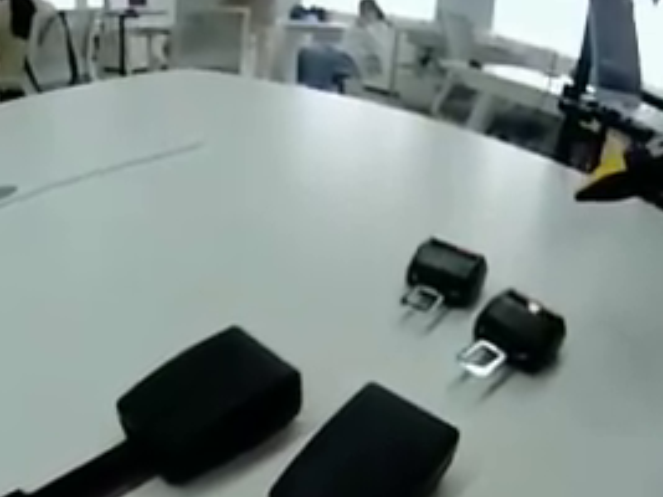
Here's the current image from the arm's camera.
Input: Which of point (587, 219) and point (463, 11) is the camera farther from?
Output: point (463, 11)
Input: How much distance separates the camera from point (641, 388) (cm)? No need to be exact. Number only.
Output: 30
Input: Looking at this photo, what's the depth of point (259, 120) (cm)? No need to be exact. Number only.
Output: 73
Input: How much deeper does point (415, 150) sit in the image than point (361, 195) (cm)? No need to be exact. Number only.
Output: 17
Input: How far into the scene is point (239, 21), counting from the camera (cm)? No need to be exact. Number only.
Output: 327
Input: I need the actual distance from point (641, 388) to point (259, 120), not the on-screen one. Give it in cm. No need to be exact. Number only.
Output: 59
